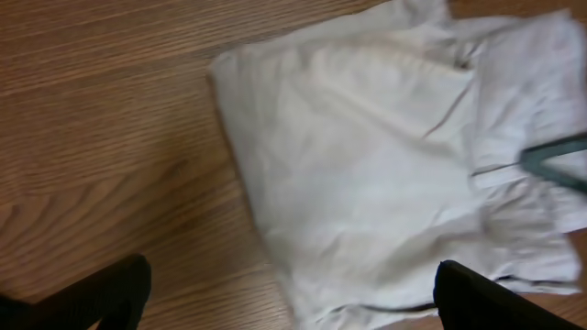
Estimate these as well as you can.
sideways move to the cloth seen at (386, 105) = 9.4 cm right
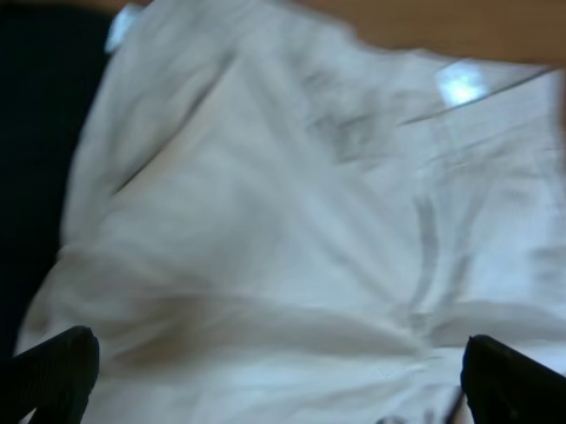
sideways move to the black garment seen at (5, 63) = 20.6 cm left
